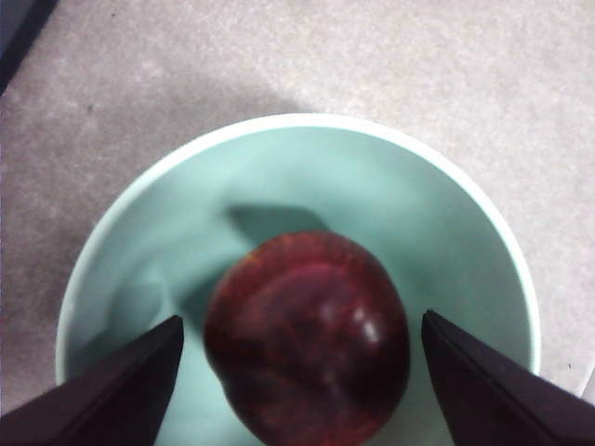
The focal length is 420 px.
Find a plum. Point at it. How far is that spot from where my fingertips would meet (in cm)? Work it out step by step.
Where the fingertips would meet: at (307, 324), depth ≈ 12.3 cm
Plum: at (307, 340), depth ≈ 10.5 cm
Ahead = object depth − fingertip depth = 10.5 − 12.3 = -1.8 cm
Right of the fingertips ≈ 0.0 cm
Down from the fingertips ≈ -0.1 cm
Distance = √(ahead² + right² + down²) = √((-1.8)² + 0.0² + (-0.1)²) = 1.8 cm
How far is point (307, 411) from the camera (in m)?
0.105
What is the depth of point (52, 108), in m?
0.151
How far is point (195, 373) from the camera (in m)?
0.150
